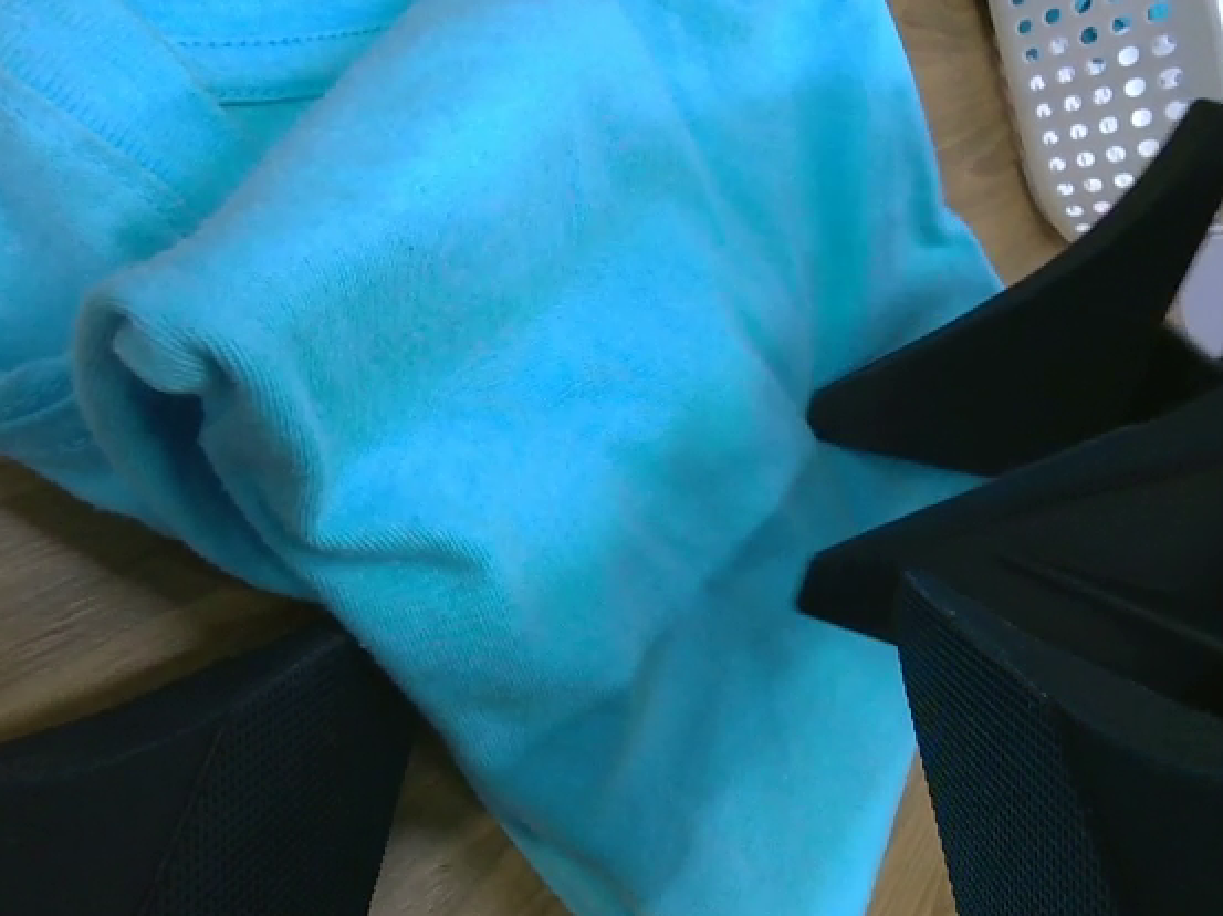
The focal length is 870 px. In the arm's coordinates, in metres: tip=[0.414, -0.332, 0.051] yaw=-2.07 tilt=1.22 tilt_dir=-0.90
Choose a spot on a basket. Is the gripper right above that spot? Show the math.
Basket: pixel (1120, 27)
Going straight down, the gripper lands at: (648, 589)
Offset right in the picture: about 0.212 m
Offset up in the picture: about 0.213 m
Picture right, in the arm's axes = (cos(yaw), sin(yaw)) = (cos(-2.07), sin(-2.07)) = (-0.479, -0.878)
Picture up, in the arm's axes = (-sin(yaw), cos(yaw)) = (0.878, -0.479)
Move = offset right * picture right + offset up * picture up = 0.212 * (-0.479, -0.878) + 0.213 * (0.878, -0.479) = (0.085, -0.288) m
New position = tip + move = (0.414, -0.332) + (0.085, -0.288) = (0.499, -0.620) m
Distance to move = sqrt(0.085^2 + (-0.288)^2) = 0.300 m
Lined up (within 0.02 m)? 0.300 >= 0.02, so no
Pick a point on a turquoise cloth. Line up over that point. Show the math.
Turquoise cloth: pixel (432, 275)
Going straight down, the gripper lands at: (648, 589)
Offset right in the picture: about -0.050 m
Offset up in the picture: about 0.039 m
Picture right, in the arm's axes = (cos(yaw), sin(yaw)) = (cos(-2.07), sin(-2.07)) = (-0.479, -0.878)
Picture up, in the arm's axes = (-sin(yaw), cos(yaw)) = (0.878, -0.479)
Move = offset right * picture right + offset up * picture up = -0.050 * (-0.479, -0.878) + 0.039 * (0.878, -0.479) = (0.058, 0.025) m
New position = tip + move = (0.414, -0.332) + (0.058, 0.025) = (0.472, -0.307) m
Distance to move = sqrt(0.058^2 + 0.025^2) = 0.063 m
Lined up already (within 0.02 m)? 0.063 >= 0.02, so no
